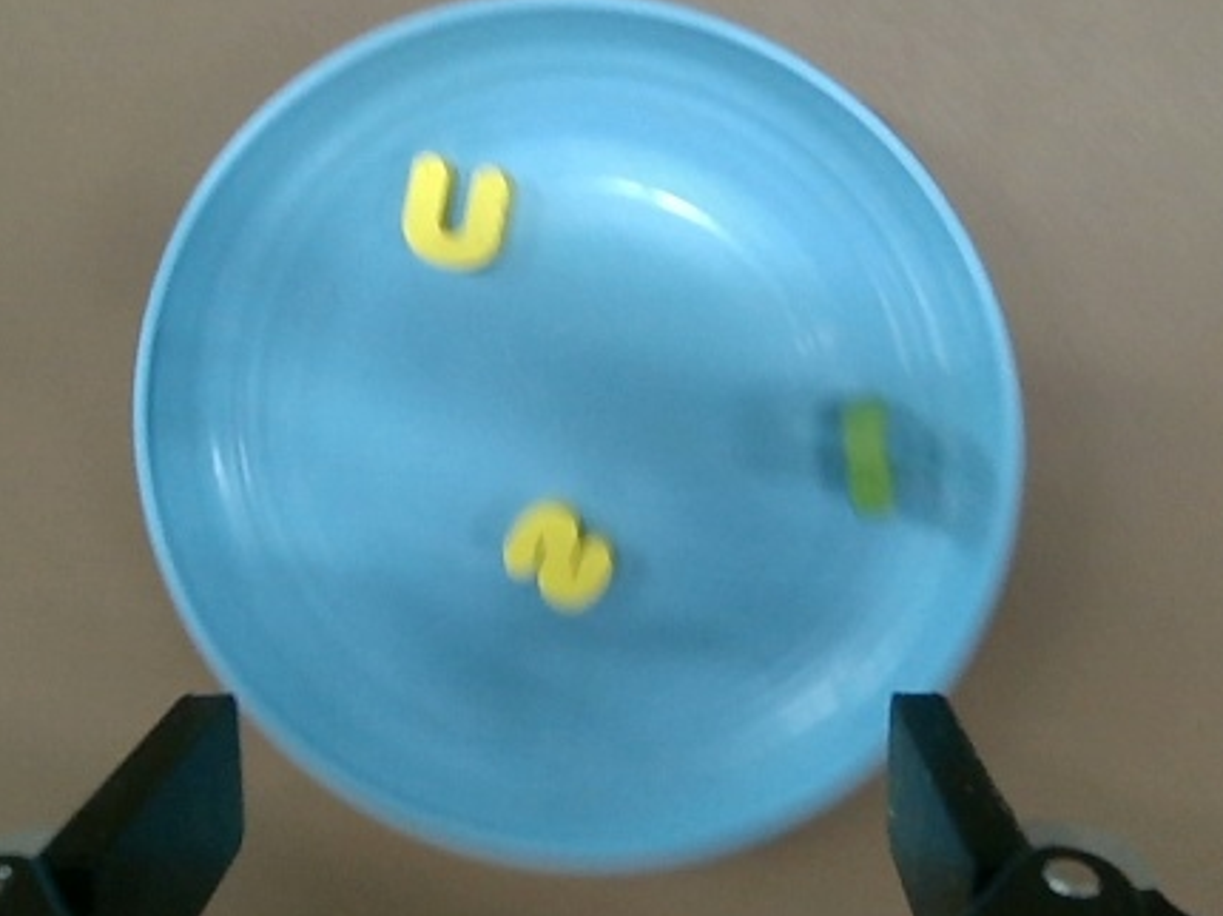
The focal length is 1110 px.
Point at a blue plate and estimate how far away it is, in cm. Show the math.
Pixel: (732, 265)
Edges: (272, 732), (880, 125)
Size in pixels = √((880 − 272)² + (732 − 125)²) = 859 px
Real size ≈ 19.7 cm
Distance = focal length × real size / size in pixels = 1110 × 19.7 / 859 = 25.5 cm
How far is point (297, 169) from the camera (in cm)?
25.1
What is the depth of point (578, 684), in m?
0.270
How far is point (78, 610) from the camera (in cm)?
28.8
